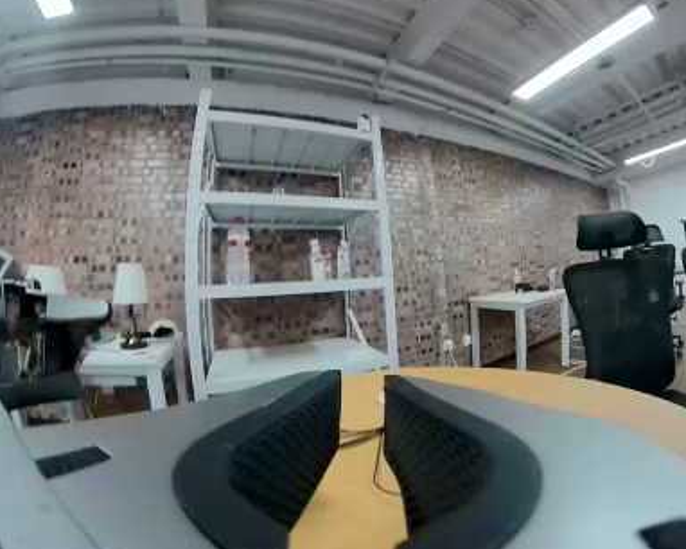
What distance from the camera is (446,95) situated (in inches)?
76.93

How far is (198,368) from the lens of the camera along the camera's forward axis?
3.485 ft

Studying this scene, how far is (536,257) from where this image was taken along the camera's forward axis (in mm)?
2556

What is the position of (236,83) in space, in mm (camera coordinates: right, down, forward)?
(-847, -1426, 1722)

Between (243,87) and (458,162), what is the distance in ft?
6.535

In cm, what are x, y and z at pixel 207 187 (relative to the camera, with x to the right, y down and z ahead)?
(-85.2, -52.4, 156.2)

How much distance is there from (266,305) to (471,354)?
176.1 centimetres

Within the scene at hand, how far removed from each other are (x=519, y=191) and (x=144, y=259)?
345.7cm

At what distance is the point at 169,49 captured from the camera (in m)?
1.252

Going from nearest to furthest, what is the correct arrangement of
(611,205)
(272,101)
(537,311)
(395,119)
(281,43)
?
1. (281,43)
2. (272,101)
3. (395,119)
4. (537,311)
5. (611,205)

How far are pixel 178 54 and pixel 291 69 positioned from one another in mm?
793

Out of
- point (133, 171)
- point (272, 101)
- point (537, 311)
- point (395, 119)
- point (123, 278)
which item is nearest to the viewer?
point (123, 278)

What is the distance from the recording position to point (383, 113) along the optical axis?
206.0 cm

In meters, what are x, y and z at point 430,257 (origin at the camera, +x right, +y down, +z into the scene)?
(0.712, -0.133, 2.148)

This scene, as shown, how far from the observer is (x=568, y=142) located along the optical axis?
7.846 ft

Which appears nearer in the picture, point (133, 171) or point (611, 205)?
point (133, 171)

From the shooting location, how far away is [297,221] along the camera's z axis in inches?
66.64

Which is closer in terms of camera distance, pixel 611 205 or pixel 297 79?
pixel 297 79

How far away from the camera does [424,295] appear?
2.116 m

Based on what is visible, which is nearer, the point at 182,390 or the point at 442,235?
the point at 182,390

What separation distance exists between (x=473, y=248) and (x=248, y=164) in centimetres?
197.9

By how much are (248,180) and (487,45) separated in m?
2.235

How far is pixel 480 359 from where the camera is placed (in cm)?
224.4
